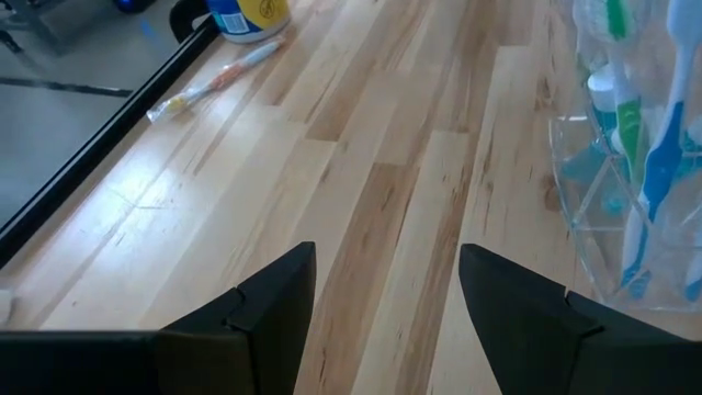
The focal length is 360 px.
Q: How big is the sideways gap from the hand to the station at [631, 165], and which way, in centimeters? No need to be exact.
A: right by 14 cm
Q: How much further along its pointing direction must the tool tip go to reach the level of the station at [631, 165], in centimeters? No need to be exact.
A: 8 cm
